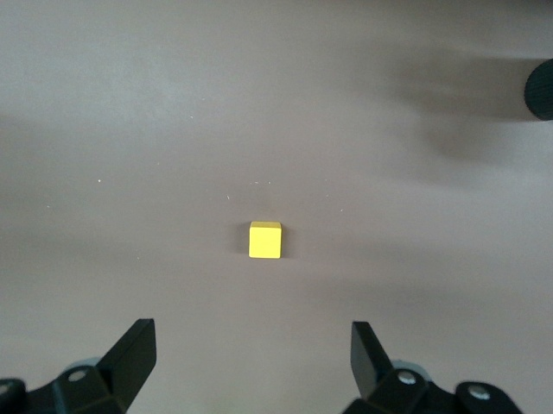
Report the depth value at the yellow block. [inches] Format: JSON
Answer:
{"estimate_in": 20.7}
Let me know whether the yellow block exceeds 0.96 in in width. Format: JSON
Answer:
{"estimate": true}
